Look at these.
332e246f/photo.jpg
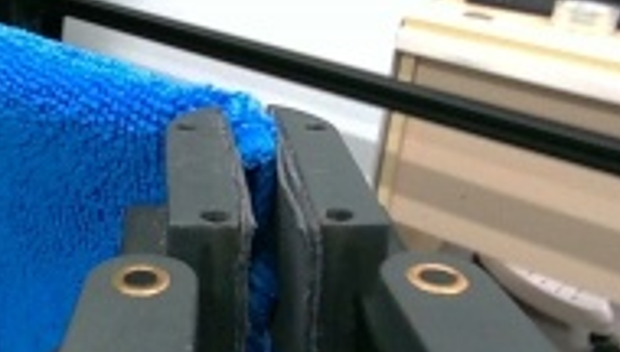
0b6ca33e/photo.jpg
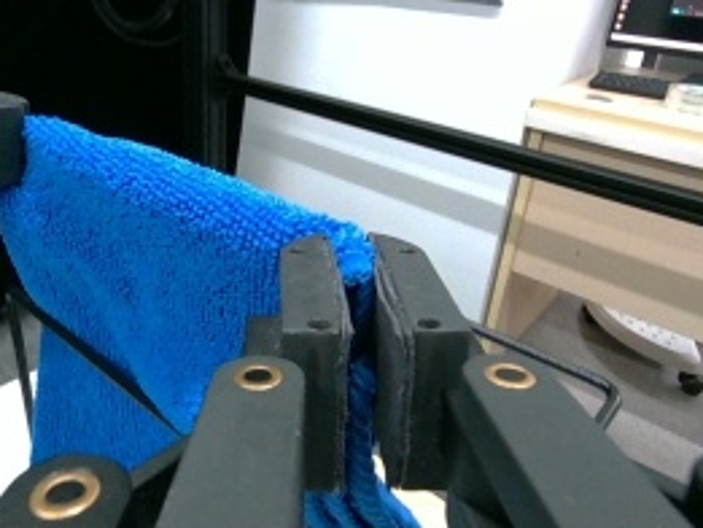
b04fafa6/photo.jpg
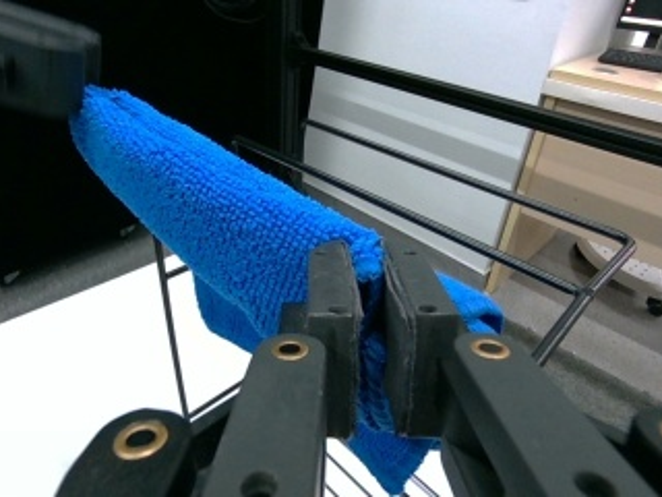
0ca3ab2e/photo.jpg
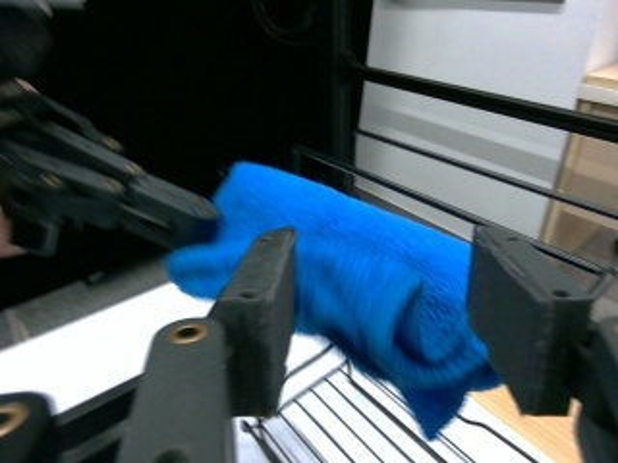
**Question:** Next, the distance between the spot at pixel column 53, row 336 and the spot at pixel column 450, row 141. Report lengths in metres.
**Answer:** 1.356

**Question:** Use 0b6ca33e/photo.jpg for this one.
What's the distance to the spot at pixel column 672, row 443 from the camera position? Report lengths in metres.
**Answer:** 1.467

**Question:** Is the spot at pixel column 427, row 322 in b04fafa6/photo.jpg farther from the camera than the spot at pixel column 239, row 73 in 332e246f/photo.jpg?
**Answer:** No

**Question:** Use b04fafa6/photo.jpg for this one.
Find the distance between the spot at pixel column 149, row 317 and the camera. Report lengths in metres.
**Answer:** 0.496

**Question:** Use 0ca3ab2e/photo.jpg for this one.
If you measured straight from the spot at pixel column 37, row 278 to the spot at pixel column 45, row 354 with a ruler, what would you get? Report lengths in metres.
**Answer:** 1.109

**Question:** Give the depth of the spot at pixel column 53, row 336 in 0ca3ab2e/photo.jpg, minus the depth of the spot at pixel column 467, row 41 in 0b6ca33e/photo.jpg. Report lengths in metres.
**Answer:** -0.780

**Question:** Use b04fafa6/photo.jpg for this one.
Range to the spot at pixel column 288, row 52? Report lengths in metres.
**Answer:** 1.356

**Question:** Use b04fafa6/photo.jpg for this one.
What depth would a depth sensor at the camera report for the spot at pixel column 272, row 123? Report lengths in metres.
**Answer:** 1.494

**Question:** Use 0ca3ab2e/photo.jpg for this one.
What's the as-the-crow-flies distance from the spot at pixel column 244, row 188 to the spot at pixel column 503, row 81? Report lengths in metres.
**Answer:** 1.302

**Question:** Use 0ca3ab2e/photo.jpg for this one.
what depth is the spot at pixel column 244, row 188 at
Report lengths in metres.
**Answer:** 0.212

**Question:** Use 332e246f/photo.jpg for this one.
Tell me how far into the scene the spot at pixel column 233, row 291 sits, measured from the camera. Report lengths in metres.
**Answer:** 0.079

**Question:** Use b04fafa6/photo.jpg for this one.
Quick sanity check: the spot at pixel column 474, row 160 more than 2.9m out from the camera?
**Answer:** No

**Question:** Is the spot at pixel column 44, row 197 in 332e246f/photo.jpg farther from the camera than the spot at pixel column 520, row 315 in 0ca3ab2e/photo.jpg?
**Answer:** Yes

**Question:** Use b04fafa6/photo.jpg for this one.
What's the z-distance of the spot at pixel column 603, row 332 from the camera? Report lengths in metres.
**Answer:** 1.439

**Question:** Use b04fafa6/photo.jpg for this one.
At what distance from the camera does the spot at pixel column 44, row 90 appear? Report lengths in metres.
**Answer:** 0.146

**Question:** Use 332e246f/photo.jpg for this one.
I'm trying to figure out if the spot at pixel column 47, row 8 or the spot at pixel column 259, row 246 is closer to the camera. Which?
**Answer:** spot at pixel column 259, row 246

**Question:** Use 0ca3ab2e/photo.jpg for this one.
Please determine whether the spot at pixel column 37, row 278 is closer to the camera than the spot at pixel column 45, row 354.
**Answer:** No

